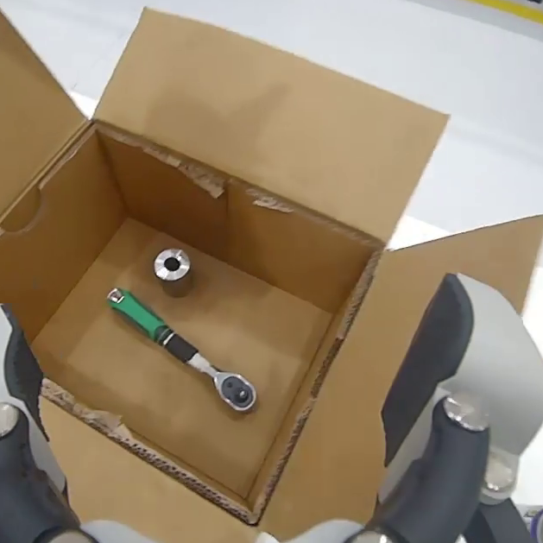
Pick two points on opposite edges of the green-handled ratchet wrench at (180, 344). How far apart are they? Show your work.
Actual span ≈ 19.9 cm
Opposite edges: (113, 288), (253, 406)
Span in the image = √((253 - 113)² + (406 - 288)²) = 183 px
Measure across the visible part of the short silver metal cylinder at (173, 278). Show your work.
Actual span ≈ 5.5 cm
Opposite edges: (173, 248), (173, 296)
Span in the image = 296 - 248 = 48 px
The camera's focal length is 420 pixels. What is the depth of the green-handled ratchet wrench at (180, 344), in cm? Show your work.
Depth = focal length × actual span / span in the image = 420 × 19.9 / 183 = 45.7 cm
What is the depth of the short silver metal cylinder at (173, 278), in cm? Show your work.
Depth = focal length × actual span / span in the image = 420 × 5.5 / 48 = 48.1 cm
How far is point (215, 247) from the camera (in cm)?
49.5
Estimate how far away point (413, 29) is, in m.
1.70
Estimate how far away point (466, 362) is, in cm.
7.9
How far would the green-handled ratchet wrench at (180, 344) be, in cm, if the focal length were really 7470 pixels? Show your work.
Depth = focal length × actual span / span in the image = 7470 × 19.9 / 183 = 812.3 cm
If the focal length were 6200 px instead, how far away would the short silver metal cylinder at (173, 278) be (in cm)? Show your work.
Depth = focal length × actual span / span in the image = 6200 × 5.5 / 48 = 710.4 cm
